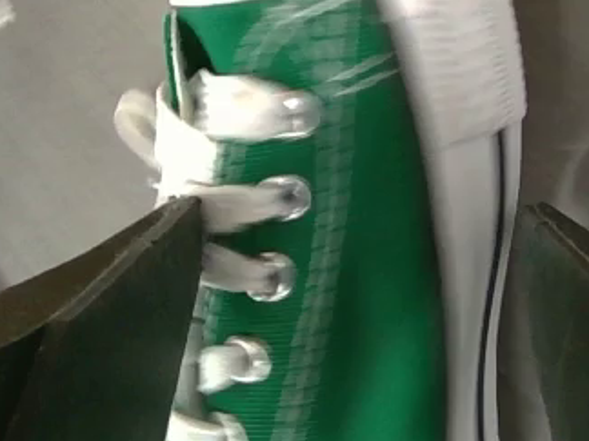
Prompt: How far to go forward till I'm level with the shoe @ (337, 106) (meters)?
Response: 0.005m

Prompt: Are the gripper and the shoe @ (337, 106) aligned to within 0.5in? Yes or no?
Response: No

